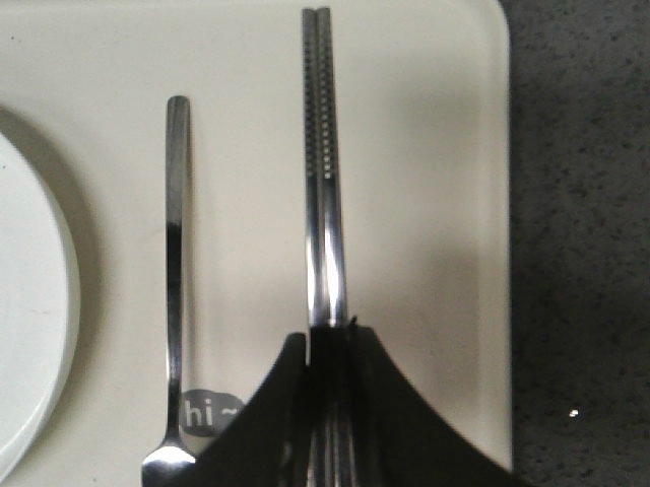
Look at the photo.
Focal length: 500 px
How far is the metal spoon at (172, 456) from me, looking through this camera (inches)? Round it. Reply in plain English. The metal spoon at (172, 456) has a depth from the camera of 8 in.
